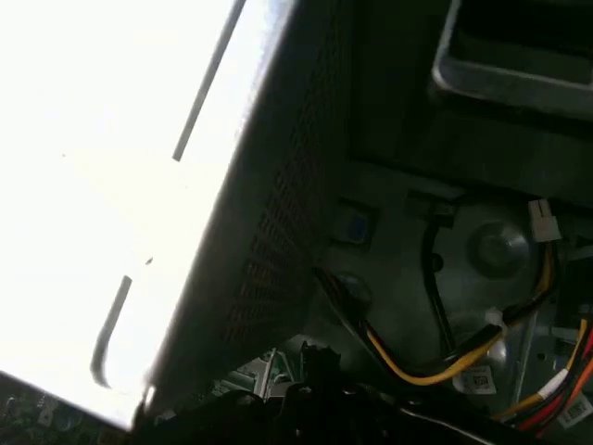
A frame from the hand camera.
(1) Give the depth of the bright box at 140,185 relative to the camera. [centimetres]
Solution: 4.9 cm.
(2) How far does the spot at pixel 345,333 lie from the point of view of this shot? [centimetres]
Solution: 18.5 cm.
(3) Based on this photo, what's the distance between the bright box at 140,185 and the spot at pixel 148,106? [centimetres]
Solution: 1.2 cm.
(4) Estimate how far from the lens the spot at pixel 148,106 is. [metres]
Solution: 0.051 m.
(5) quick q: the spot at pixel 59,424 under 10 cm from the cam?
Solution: No.
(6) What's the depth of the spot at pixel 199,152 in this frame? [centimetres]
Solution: 4.8 cm.
